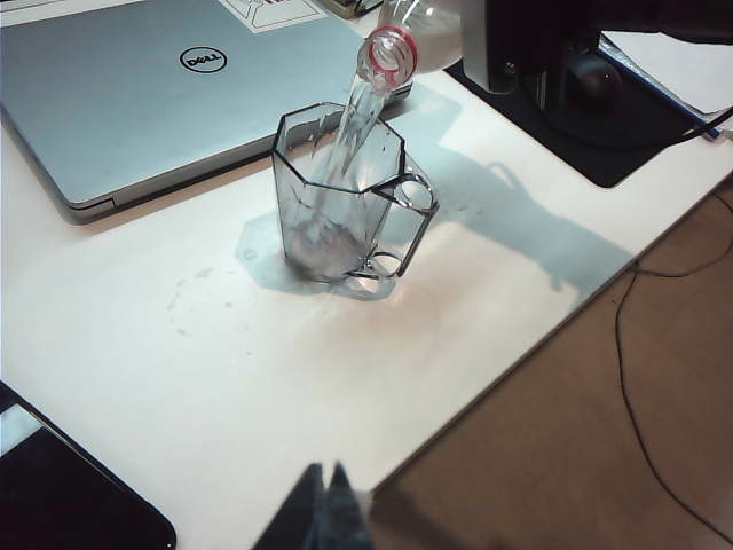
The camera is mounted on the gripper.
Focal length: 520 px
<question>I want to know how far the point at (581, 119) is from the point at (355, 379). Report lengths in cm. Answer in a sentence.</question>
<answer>The vector from the point at (581, 119) to the point at (355, 379) has a length of 39.4 cm.</answer>
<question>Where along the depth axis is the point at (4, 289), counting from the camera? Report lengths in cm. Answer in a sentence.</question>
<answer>The point at (4, 289) lies at roughly 32.8 cm from the camera.</answer>
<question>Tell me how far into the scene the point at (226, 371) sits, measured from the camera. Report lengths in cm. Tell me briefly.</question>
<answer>The point at (226, 371) sits 32.1 cm from the camera.</answer>
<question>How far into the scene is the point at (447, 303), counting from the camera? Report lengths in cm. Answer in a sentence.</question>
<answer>The camera sees the point at (447, 303) at a depth of 38.3 cm.</answer>
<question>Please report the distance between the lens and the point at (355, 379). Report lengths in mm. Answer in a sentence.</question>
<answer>The estimated depth of the point at (355, 379) from the camera is 334 mm.</answer>
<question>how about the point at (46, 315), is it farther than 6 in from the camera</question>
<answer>yes</answer>
